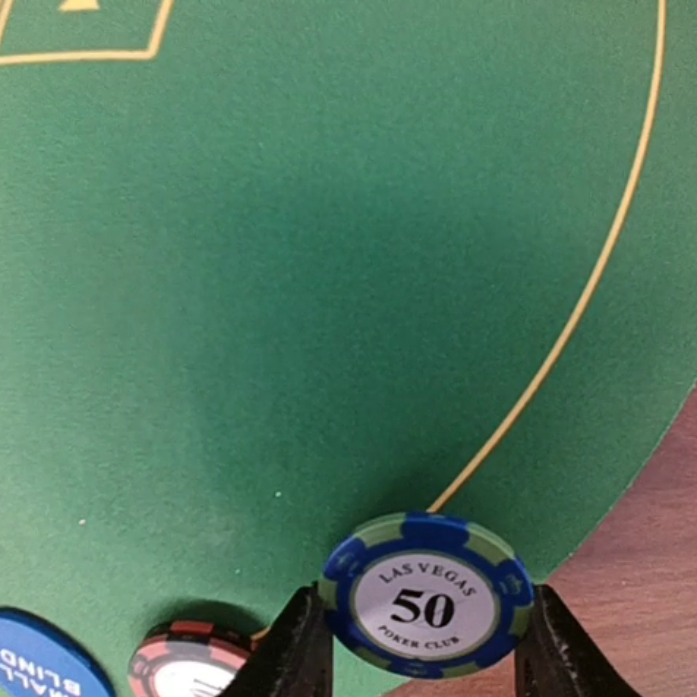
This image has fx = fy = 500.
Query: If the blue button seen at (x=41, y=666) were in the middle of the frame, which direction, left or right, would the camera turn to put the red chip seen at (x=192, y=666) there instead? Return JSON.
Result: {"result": "right"}
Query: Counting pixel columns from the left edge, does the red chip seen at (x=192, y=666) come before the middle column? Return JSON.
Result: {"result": "yes"}
